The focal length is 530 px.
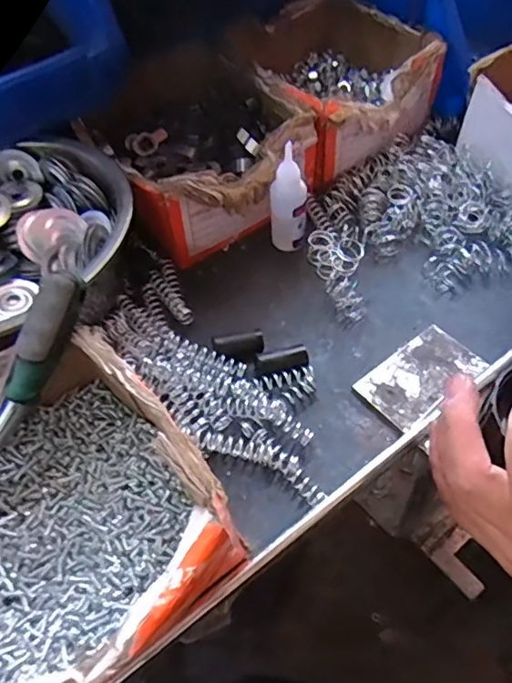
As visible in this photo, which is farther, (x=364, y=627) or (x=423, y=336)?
(x=364, y=627)

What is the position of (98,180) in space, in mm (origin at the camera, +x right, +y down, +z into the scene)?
(-106, -108, 359)

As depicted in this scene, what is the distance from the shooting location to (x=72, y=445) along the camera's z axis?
0.297 m

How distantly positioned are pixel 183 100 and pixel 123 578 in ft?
1.190

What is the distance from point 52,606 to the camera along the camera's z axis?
251mm

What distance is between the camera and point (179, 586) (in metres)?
0.203

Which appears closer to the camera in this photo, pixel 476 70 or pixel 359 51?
pixel 476 70

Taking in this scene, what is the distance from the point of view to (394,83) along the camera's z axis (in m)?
0.403

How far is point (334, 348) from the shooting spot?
34.9 cm

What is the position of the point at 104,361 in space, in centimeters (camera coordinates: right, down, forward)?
(-7.4, 1.0, 25.9)

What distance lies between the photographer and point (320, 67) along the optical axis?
500mm

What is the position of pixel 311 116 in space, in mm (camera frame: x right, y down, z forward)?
(38, -156, 369)

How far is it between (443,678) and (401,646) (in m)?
0.063

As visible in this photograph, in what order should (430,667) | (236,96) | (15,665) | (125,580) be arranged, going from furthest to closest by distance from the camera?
(430,667) > (236,96) > (125,580) > (15,665)

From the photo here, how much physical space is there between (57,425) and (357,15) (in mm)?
405

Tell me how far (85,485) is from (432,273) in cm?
26.3

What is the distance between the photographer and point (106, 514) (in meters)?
0.279

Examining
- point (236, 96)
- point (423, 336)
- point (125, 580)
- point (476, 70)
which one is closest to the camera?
point (125, 580)

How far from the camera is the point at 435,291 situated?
0.368 m

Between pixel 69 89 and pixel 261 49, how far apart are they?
0.646ft

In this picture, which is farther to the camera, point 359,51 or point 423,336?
point 359,51

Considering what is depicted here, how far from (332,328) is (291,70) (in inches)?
11.17

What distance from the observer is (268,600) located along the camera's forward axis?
768 millimetres
